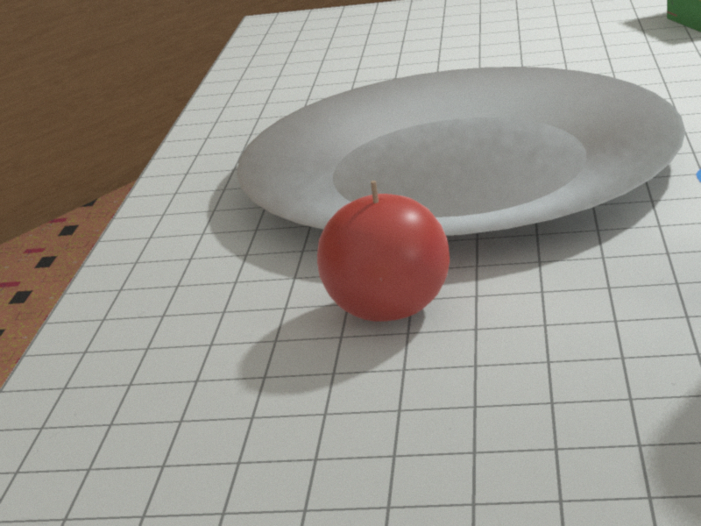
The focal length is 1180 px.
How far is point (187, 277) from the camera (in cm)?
62.2
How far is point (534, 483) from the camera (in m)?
0.433
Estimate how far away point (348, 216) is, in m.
0.534
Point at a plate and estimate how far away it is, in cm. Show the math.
Position in the image: (466, 146)
Edge pixels: (238, 179), (682, 123)
Size in pixels = sqrt((682 - 238)^2 + (179 - 123)^2) = 448 px
True size: about 25.7 cm
Depth = focal length * true size / size in pixels = 1180 * 25.7 / 448 = 67.7 cm
